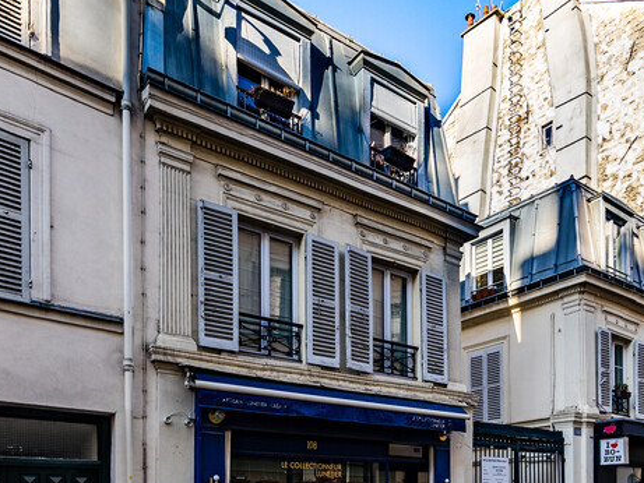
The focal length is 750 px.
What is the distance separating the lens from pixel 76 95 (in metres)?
9.28

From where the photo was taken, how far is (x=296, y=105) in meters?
11.9

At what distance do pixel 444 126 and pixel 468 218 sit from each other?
519 inches

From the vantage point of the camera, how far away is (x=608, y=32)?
23804 millimetres

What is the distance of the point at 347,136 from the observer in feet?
41.2

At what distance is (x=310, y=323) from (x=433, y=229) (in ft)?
11.6

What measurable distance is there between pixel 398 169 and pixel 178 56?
4762mm

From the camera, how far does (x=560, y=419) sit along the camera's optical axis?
1620cm

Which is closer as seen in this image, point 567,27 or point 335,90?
point 335,90

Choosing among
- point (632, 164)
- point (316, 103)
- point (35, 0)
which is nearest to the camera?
point (35, 0)

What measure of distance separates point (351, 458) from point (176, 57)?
638 centimetres

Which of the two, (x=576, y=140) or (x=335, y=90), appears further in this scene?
(x=576, y=140)

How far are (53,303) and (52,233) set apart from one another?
82 cm

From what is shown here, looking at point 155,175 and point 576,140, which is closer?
point 155,175

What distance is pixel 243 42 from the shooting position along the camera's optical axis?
1137 centimetres

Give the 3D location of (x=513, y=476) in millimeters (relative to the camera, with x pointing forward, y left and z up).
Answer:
(14715, -3798, -4674)

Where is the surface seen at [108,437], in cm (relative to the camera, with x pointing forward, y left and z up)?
(894, 257, -237)

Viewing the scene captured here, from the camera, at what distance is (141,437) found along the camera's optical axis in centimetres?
905

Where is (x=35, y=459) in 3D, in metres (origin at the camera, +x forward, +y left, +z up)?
(8.26, 3.19, -2.44)

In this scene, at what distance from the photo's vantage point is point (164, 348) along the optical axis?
936 centimetres

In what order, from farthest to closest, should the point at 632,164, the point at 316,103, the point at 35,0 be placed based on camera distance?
the point at 632,164 > the point at 316,103 > the point at 35,0

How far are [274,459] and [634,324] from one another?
11150 mm

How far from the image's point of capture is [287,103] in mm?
11637
